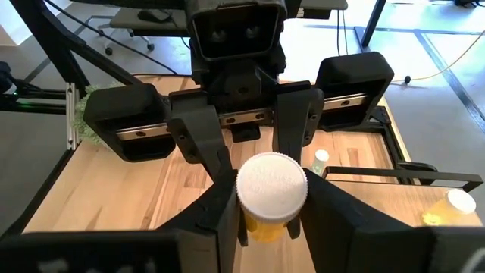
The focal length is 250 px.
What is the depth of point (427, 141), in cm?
168.1
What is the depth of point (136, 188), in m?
0.501
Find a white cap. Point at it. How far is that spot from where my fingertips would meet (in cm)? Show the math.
Where the fingertips would meet: at (271, 178), depth ≈ 10.9 cm
White cap: at (270, 186), depth ≈ 8.7 cm
Ahead = object depth - fingertip depth = 8.7 - 10.9 = -2.2 cm
Right of the fingertips ≈ -0.2 cm
Down from the fingertips ≈ -0.1 cm
Distance = sqrt(ahead^2 + right^2 + down^2) = sqrt((-2.2)^2 + (-0.2)^2 + (-0.1)^2) = 2.2 cm
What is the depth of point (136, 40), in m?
2.450
